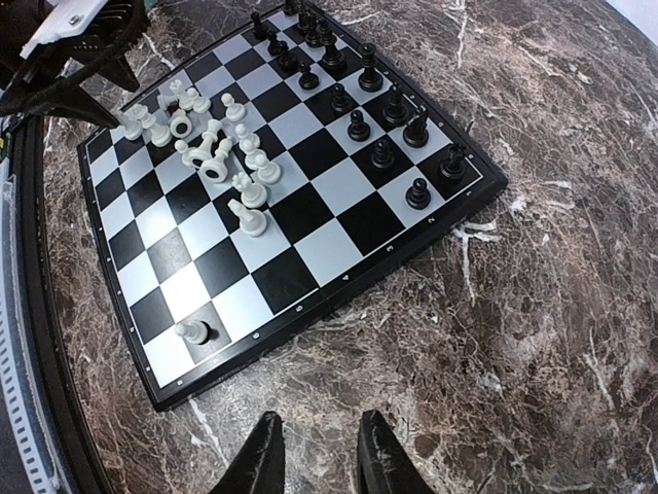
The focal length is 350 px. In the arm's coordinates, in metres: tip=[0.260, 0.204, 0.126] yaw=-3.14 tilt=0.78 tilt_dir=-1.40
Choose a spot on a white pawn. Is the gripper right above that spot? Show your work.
White pawn: at (268, 169)
Spot straight below the gripper: (352, 391)
Error right in the picture: about -0.050 m
Error up in the picture: about 0.142 m
Picture right, in the arm's axes = (cos(yaw), sin(yaw)) = (cos(-3.14), sin(-3.14)) = (-1.000, -0.002)
Picture up, in the arm's axes = (-sin(yaw), cos(yaw)) = (0.002, -1.000)
Move = error right * picture right + error up * picture up = -0.050 * (-1.000, -0.002) + 0.142 * (0.002, -1.000) = (0.050, -0.142) m
Target = tip + move = (0.260, 0.204) + (0.050, -0.142) = (0.310, 0.062) m
Length of the move = sqrt(0.050^2 + (-0.142)^2) = 0.151 m
Lined up (within 0.02 m)? 0.151 >= 0.02, so no
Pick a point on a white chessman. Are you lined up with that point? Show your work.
White chessman: at (252, 220)
Spot straight below the gripper: (352, 391)
Error right in the picture: about -0.055 m
Error up in the picture: about 0.100 m
Picture right, in the arm's axes = (cos(yaw), sin(yaw)) = (cos(-3.14), sin(-3.14)) = (-1.000, -0.002)
Picture up, in the arm's axes = (-sin(yaw), cos(yaw)) = (0.002, -1.000)
Move = error right * picture right + error up * picture up = -0.055 * (-1.000, -0.002) + 0.100 * (0.002, -1.000) = (0.055, -0.100) m
Target = tip + move = (0.260, 0.204) + (0.055, -0.100) = (0.315, 0.104) m
Length of the move = sqrt(0.055^2 + (-0.100)^2) = 0.114 m
Lined up (within 0.02 m)? 0.114 >= 0.02, so no
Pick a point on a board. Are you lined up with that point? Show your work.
Board: at (179, 261)
Spot straight below the gripper: (352, 391)
Error right in the picture: about -0.117 m
Error up in the picture: about 0.084 m
Picture right, in the arm's axes = (cos(yaw), sin(yaw)) = (cos(-3.14), sin(-3.14)) = (-1.000, -0.002)
Picture up, in the arm's axes = (-sin(yaw), cos(yaw)) = (0.002, -1.000)
Move = error right * picture right + error up * picture up = -0.117 * (-1.000, -0.002) + 0.084 * (0.002, -1.000) = (0.117, -0.084) m
Target = tip + move = (0.260, 0.204) + (0.117, -0.084) = (0.377, 0.120) m
Length of the move = sqrt(0.117^2 + (-0.084)^2) = 0.144 m
Lined up (within 0.02 m)? 0.144 >= 0.02, so no
